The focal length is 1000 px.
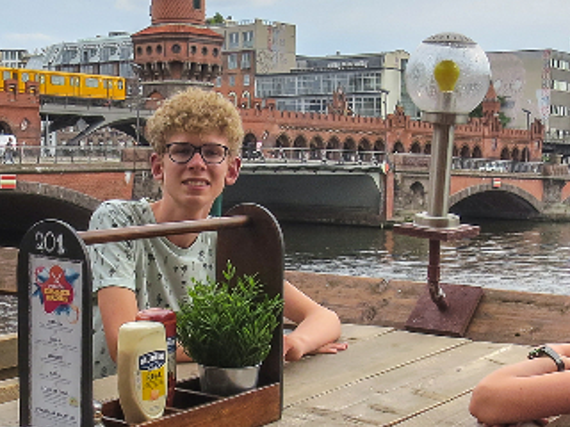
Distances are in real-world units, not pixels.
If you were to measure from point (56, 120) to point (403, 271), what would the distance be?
2782 centimetres

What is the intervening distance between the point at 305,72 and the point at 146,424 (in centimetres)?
6943

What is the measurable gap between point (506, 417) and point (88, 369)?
2.44 ft

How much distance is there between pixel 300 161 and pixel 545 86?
132ft

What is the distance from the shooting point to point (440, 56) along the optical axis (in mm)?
3596

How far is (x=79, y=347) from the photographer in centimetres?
135

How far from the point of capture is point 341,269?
25.4m

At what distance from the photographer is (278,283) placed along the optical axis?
1849mm

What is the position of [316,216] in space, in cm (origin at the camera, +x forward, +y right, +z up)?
(4162, 129, -13)

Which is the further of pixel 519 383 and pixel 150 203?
pixel 150 203

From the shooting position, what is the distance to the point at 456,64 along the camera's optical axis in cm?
359

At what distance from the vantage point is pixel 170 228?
1.65m

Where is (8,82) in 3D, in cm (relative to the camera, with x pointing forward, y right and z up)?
(3958, -1089, 512)

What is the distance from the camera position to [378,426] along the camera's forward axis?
1748mm

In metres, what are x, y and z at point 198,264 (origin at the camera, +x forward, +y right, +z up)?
(2.29, -0.20, -0.12)

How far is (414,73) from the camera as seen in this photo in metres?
3.66

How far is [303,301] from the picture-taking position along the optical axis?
97.1 inches

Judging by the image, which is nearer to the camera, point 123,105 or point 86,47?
point 123,105

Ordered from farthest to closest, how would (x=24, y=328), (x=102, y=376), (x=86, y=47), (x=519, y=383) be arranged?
1. (x=86, y=47)
2. (x=102, y=376)
3. (x=519, y=383)
4. (x=24, y=328)

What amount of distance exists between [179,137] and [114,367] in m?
0.54

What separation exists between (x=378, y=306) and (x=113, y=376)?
1.38 metres

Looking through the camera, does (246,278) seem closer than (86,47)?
Yes

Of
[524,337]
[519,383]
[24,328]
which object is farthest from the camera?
[524,337]
